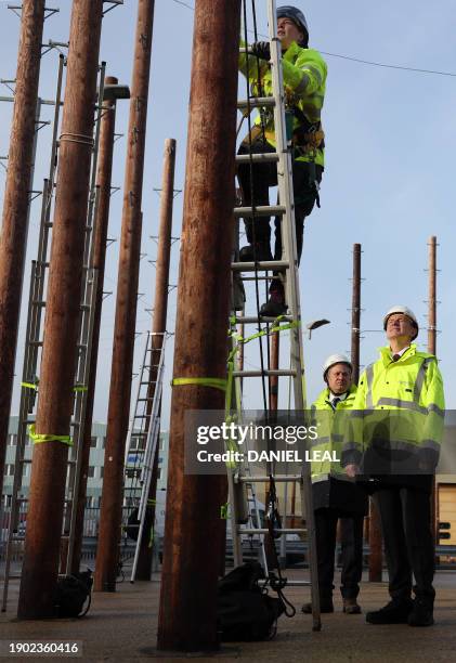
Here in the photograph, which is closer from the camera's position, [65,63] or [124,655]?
[124,655]

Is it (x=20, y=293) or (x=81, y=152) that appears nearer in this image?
(x=81, y=152)

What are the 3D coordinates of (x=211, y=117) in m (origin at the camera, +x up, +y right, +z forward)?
(1.21, -0.09, 6.00)

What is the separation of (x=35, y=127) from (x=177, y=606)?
10.3 metres

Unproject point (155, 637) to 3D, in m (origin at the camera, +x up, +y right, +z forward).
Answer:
(-1.84, -0.44, 6.37)

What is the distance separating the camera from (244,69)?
7160 millimetres

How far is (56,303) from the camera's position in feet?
28.8

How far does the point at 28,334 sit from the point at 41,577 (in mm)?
2396

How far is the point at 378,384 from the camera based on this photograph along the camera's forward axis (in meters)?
7.36

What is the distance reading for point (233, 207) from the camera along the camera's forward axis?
606 cm

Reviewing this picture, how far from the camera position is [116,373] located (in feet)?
50.6

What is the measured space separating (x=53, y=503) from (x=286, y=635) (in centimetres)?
280

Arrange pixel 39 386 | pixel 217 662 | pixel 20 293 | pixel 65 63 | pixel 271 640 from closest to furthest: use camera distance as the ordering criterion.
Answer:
1. pixel 217 662
2. pixel 271 640
3. pixel 39 386
4. pixel 65 63
5. pixel 20 293

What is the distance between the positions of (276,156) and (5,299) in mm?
7698

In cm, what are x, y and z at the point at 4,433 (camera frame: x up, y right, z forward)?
(-133, -290, 1378)

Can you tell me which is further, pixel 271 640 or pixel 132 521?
pixel 132 521

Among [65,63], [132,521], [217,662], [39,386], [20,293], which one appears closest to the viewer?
[217,662]

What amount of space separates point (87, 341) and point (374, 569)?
32.5 feet

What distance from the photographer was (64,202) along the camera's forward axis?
8992 millimetres

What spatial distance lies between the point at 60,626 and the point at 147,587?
854 centimetres

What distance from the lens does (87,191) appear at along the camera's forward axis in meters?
9.15

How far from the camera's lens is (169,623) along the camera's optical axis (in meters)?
5.53

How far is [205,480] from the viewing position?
5691mm
